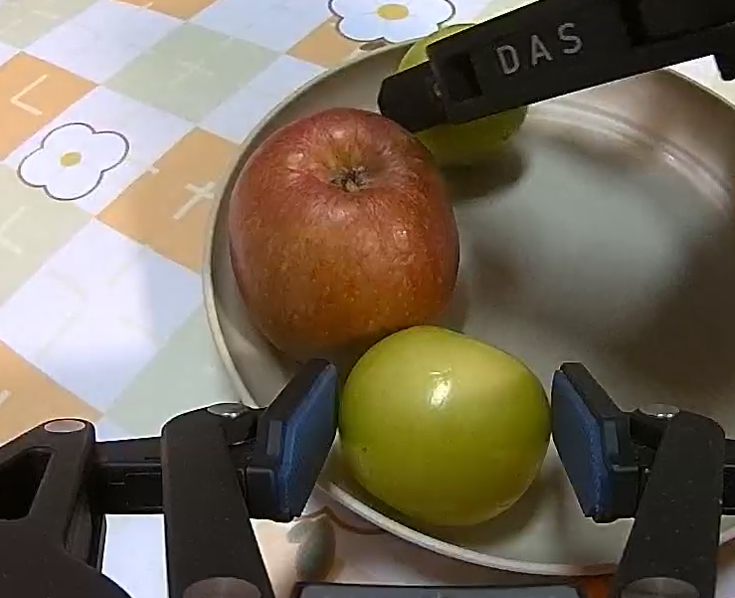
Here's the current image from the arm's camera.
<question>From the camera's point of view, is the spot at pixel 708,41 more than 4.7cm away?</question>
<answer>yes</answer>
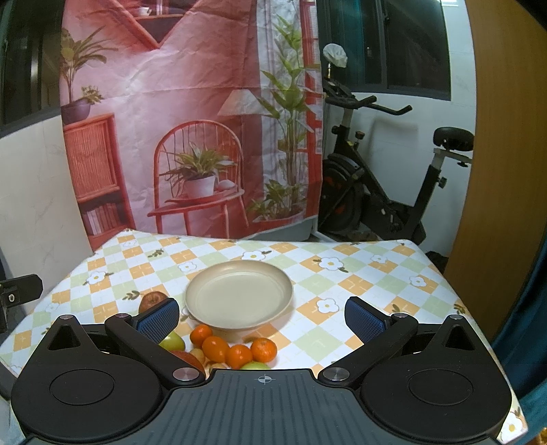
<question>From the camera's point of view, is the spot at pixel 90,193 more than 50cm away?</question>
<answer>yes</answer>
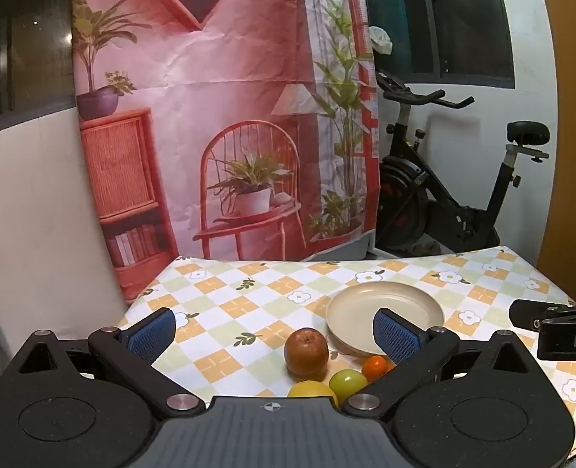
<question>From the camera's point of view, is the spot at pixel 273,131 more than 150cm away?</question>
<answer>no</answer>
